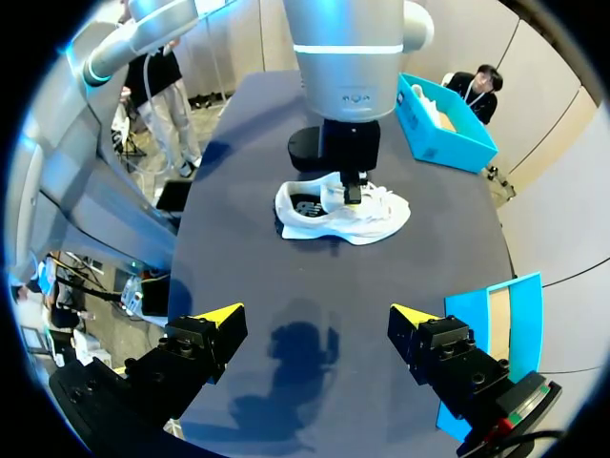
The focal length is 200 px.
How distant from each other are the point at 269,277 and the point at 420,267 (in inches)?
13.27

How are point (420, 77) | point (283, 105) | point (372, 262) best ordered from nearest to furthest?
point (372, 262) → point (283, 105) → point (420, 77)

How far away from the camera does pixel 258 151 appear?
511 mm

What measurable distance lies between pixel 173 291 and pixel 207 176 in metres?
0.311

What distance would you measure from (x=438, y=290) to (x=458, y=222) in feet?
0.697

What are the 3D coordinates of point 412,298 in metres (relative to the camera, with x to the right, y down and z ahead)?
(0.207, 0.139, 0.391)

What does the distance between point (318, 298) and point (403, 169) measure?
0.417m

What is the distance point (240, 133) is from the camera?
0.539 metres

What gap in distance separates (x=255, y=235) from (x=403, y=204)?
1.070 feet

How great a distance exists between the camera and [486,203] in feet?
1.659

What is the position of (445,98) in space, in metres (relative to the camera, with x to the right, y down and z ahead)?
(0.558, -0.594, 0.593)

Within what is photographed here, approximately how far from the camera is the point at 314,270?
0.404m

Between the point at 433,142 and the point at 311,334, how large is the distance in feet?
1.894

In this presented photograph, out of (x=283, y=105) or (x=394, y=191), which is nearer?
(x=394, y=191)

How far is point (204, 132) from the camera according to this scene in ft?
5.171

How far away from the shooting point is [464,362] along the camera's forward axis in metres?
0.049

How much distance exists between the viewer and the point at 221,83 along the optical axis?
62.41 inches

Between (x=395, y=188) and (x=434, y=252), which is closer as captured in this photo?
(x=434, y=252)

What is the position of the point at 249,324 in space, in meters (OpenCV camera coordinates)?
(-0.137, 0.180, 0.355)

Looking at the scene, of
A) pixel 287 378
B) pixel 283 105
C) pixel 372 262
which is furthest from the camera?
pixel 283 105

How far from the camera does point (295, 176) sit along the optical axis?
0.484m

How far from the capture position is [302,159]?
0.237 m

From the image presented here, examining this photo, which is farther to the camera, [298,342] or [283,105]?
[283,105]
